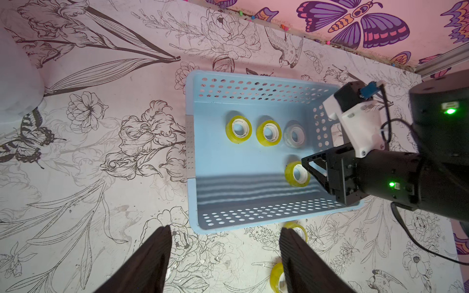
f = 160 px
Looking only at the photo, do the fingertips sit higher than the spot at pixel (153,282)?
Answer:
Yes
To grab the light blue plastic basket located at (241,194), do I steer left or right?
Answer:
Right
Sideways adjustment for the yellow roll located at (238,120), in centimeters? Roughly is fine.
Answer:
Right 2cm
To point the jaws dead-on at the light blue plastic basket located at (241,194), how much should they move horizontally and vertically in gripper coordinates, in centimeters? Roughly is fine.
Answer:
Right 3cm; down 13cm
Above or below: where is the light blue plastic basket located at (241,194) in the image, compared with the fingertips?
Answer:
Above
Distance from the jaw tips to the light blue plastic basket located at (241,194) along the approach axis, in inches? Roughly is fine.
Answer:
About 7in
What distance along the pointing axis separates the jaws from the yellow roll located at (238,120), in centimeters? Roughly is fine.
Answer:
About 24cm
